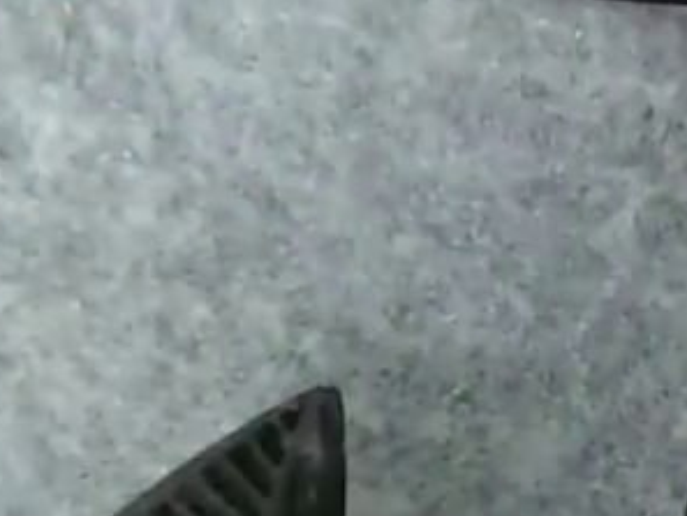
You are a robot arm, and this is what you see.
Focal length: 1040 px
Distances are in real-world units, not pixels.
Question: How far apart, point to point, are point (329,237) and point (216,123)?
Answer: 20 millimetres.

Question: distance point (671,220) and point (373,202)
A: 17 millimetres B: 42 millimetres C: 27 millimetres D: 11 millimetres
Answer: B

Question: Depth reading at point (216,123)?
A: 135 millimetres B: 251 millimetres C: 464 millimetres D: 73 millimetres
Answer: A

Question: Estimate how far from the lens point (415,160) is.
A: 69 millimetres B: 97 millimetres C: 138 millimetres
Answer: C

Question: Quick one: depth of point (121,301)?
A: 32 millimetres B: 65 millimetres C: 133 millimetres
Answer: C

